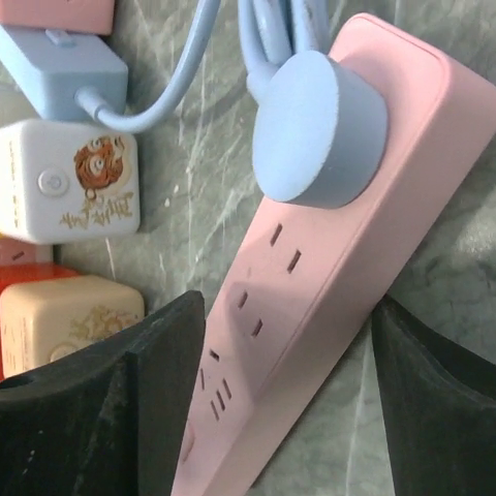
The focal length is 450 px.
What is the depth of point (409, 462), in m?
0.09
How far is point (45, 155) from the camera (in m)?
0.20
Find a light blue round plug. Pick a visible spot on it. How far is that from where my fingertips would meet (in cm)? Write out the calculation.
Where the fingertips would meet: pixel (286, 302), depth ≈ 14.9 cm
Light blue round plug: pixel (321, 116), depth ≈ 10.1 cm
Forward = object depth − fingertip depth = 10.1 − 14.9 = -4.8 cm
Right of the fingertips ≈ 1.0 cm
Down from the fingertips ≈ -4.8 cm
Distance = √(forward² + right² + down²) = √((-4.8)² + 1.0² + (-4.8)²) = 6.9 cm
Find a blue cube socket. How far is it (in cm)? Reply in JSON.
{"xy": [56, 61], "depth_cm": 21.2}
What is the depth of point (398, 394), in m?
0.10
